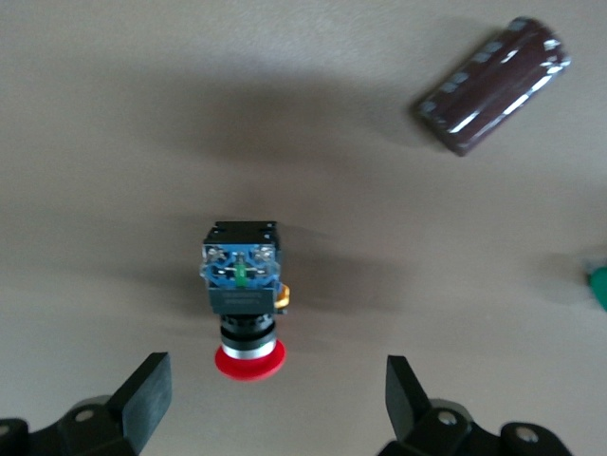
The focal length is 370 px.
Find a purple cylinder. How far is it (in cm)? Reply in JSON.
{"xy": [510, 68], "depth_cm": 14.4}
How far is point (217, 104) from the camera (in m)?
0.168
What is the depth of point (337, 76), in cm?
16.4
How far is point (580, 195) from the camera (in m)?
0.189
